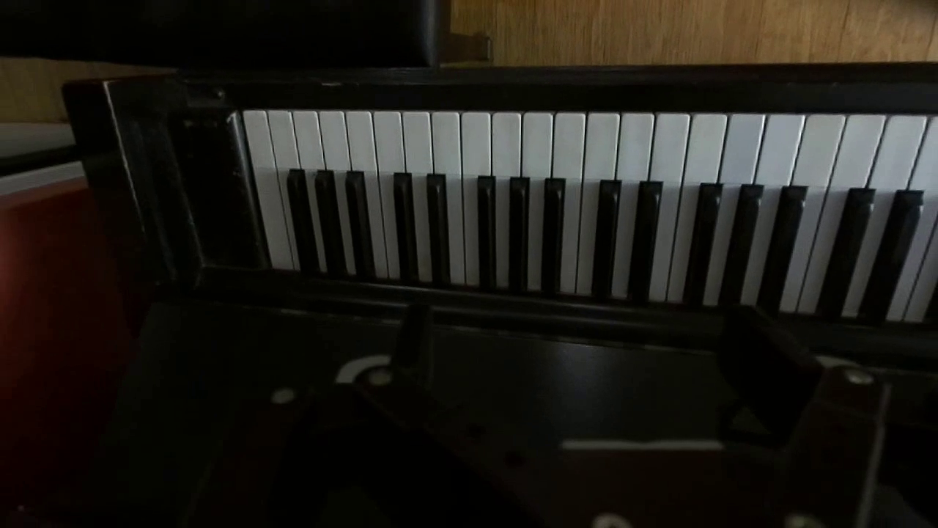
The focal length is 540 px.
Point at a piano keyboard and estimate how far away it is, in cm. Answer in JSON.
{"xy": [698, 210], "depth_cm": 39.0}
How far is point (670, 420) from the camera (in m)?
0.385
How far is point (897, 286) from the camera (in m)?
0.376
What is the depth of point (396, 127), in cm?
42.1
